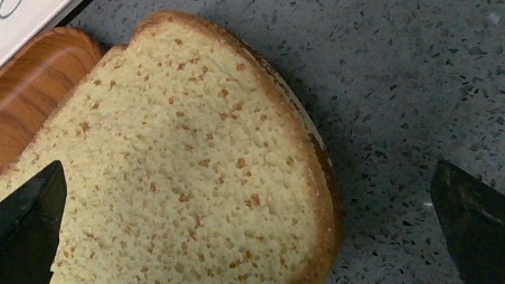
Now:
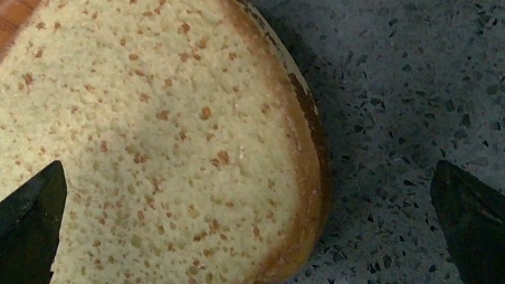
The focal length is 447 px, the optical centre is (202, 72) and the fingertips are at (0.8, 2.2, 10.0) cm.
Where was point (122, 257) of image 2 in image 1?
[167, 281]
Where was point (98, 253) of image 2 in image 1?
[146, 277]
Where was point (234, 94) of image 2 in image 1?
[264, 148]
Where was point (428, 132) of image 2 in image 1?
[423, 181]
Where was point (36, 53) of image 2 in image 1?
[93, 105]
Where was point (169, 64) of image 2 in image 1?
[210, 121]
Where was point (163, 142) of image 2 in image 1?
[205, 185]
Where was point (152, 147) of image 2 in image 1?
[195, 188]
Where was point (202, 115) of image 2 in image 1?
[238, 164]
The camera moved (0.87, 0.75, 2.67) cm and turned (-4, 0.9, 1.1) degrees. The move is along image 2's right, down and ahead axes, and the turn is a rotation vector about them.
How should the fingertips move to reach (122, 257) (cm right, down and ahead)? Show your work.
In image 1: (167, 281)
Lens distortion: small
With the camera's turn undone = (167, 281) rotated by (4, -0.9, -1.1) degrees = (165, 245)
Parallax in x = 165 − 122 = 43 px
Pixels from centre = 165 − 202 = -37 px
Depth = (focal length × move right − pixels from centre × move ahead) ÷ parallax = (447 × 0.87 − (-37) × 2.67) ÷ 43 = (388.89 − (-98.79)) ÷ 43 = 487.68 ÷ 43 = 11.3 cm
Right of the camera = (x − centre x) × depth ÷ focal length = (122 − 202) × 11.3 ÷ 447 = -2.0 cm
Down from the camera = (y − centre y) × depth ÷ focal length = (257 − 72) × 11.3 ÷ 447 = 4.7 cm
From the fingertips = (right, down, depth) − fingertips = (-2.0, 4.7, 11.3) − (0.8, 2.2, 10.0) = (-2.8, 2.5, 1.3) cm
Between the fingers? no
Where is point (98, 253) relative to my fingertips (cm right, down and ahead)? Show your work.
In image 1: (146, 277)
Lens distortion: small
With the camera's turn undone = (146, 277) rotated by (4, -0.9, -1.1) degrees = (144, 242)
Parallax in x = 144 − 98 = 46 px
Pixels from centre = 144 − 202 = -58 px
Depth = (focal length × move right − pixels from centre × move ahead) ÷ parallax = (447 × 0.87 − (-58) × 2.67) ÷ 46 = (388.89 − (-154.86)) ÷ 46 = 543.75 ÷ 46 = 11.8 cm
Right of the camera = (x − centre x) × depth ÷ focal length = (98 − 202) × 11.8 ÷ 447 = -2.7 cm
Down from the camera = (y − centre y) × depth ÷ focal length = (253 − 72) × 11.8 ÷ 447 = 4.8 cm
From the fingertips = (right, down, depth) − fingertips = (-2.7, 4.8, 11.8) − (0.8, 2.2, 10.0) = (-3.5, 2.6, 1.8) cm
Between the fingers? no
